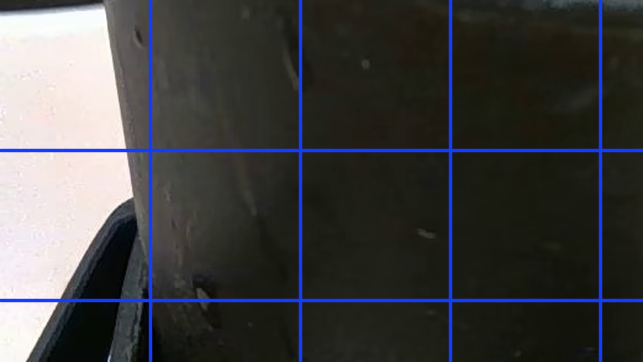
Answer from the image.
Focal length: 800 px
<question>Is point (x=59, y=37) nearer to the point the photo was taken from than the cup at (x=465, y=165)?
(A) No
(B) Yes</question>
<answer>A</answer>
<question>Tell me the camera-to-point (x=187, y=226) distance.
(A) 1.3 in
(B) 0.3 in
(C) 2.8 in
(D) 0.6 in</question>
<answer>C</answer>
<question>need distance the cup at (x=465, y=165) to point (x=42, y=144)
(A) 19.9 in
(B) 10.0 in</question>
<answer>B</answer>
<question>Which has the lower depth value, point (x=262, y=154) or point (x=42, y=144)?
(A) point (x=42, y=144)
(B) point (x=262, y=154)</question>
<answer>B</answer>
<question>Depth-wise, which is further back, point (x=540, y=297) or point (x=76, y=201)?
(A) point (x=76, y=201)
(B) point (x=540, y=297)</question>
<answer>A</answer>
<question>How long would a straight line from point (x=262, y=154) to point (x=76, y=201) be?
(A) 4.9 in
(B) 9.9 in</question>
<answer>B</answer>
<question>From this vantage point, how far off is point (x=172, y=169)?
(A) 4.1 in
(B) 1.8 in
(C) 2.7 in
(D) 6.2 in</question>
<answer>C</answer>
